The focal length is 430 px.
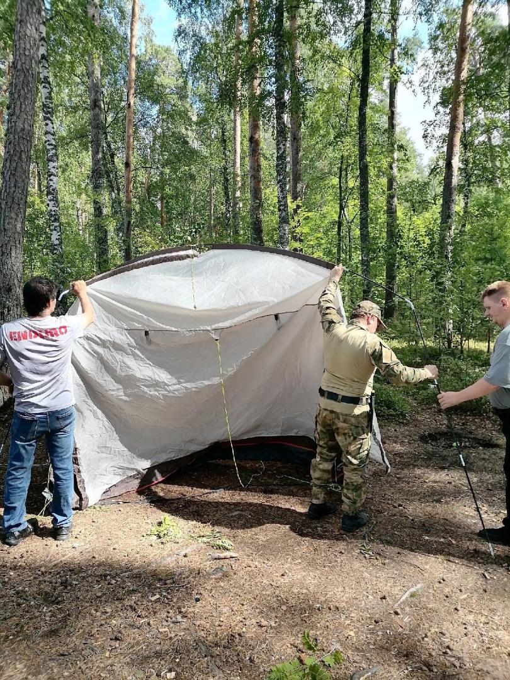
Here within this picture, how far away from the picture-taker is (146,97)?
1523 cm

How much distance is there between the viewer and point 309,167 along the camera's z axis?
65.4 feet

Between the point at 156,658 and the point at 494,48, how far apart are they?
7.20 metres

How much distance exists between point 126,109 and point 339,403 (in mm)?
13079

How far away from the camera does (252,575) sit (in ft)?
9.55

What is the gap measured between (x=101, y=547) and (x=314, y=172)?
55.7ft

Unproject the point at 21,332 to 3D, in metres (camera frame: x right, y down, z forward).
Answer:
(-1.65, -0.06, 3.07)

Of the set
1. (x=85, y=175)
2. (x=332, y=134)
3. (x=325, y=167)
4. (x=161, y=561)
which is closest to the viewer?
(x=161, y=561)

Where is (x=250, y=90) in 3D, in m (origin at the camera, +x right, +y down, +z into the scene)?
(-0.10, -5.93, 10.30)

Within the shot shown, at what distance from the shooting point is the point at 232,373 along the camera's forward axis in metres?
4.41

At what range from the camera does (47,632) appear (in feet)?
7.79

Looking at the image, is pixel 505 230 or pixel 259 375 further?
pixel 505 230

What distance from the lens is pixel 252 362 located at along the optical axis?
4.71 m

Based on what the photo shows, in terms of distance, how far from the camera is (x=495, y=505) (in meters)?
3.99

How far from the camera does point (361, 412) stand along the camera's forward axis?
3348 mm

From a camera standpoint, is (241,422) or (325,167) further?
(325,167)

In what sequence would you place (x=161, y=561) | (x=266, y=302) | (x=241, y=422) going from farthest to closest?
(x=241, y=422), (x=266, y=302), (x=161, y=561)

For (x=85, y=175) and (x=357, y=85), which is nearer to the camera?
(x=357, y=85)

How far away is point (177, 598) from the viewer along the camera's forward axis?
2.68 metres

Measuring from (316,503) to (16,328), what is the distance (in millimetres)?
2706

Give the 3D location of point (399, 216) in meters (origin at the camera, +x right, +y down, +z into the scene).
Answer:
(4.85, -4.15, 14.53)

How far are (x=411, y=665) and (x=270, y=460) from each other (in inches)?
111

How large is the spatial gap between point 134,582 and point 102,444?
155cm
